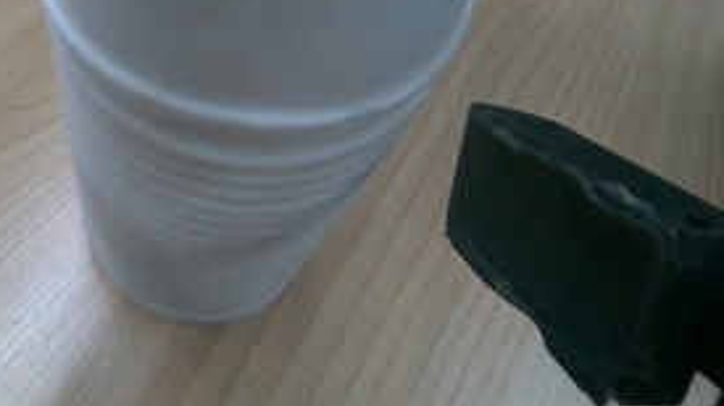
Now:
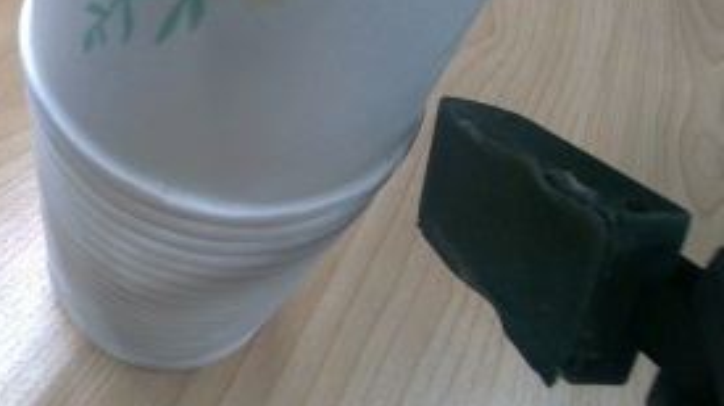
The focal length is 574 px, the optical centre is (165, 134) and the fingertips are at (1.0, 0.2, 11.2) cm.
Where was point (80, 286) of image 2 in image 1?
[112, 243]
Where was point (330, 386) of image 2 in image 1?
[359, 337]
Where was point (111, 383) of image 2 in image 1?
[144, 335]
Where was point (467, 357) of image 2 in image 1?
[499, 312]
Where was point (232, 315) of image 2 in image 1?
[259, 269]
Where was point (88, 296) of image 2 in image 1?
[120, 253]
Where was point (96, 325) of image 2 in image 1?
[128, 280]
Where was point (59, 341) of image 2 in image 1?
[94, 295]
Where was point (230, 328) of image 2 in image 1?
[258, 283]
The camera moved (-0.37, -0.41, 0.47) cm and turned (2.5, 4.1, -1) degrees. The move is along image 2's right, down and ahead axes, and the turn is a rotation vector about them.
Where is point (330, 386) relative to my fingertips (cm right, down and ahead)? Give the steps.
In image 1: (359, 337)
Lens distortion: small
With the camera's turn undone = (359, 337) rotated by (-2.5, -4.1, 1) degrees = (313, 364)
Shift in y = 364 - 386 = -22 px
Pixels from centre = 364 - 134 = 230 px
Depth = (focal length * move down - pixels from centre * move ahead) / shift = (574 * (-0.41) - 230 * 0.47) / (-22) = (-235.34 - 108.1) / (-22) = -343.44 / (-22) = 15.6 cm
Right of the camera = (x - centre x) * depth / focal length = (330 - 165) * 15.6 / 574 = 4.5 cm
Down from the camera = (y - centre y) * depth / focal length = (386 - 134) * 15.6 / 574 = 6.8 cm
Offset = (right, down, depth) - fingertips = (4.5, 6.8, 15.6) - (1.0, 0.2, 11.2) = (3.5, 6.6, 4.4) cm
If I closed now, would that point be between the fingertips? no
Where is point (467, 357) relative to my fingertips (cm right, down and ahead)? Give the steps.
In image 1: (499, 312)
Lens distortion: small
With the camera's turn undone = (499, 312) rotated by (-2.5, -4.1, 1) degrees = (447, 338)
Shift in x = 447 - 467 = -20 px
Pixels from centre = 447 - 165 = 282 px
Depth = (focal length * move right - pixels from centre * move ahead) / shift = (574 * (-0.37) - 282 * 0.47) / (-20) = (-212.38 - 132.54) / (-20) = -344.92 / (-20) = 17.2 cm
Right of the camera = (x - centre x) * depth / focal length = (467 - 165) * 17.2 / 574 = 9.0 cm
Down from the camera = (y - centre y) * depth / focal length = (357 - 134) * 17.2 / 574 = 6.7 cm
Offset = (right, down, depth) - fingertips = (9.0, 6.7, 17.2) - (1.0, 0.2, 11.2) = (8.0, 6.5, 6.0) cm
If I closed now, would that point be between the fingertips? no
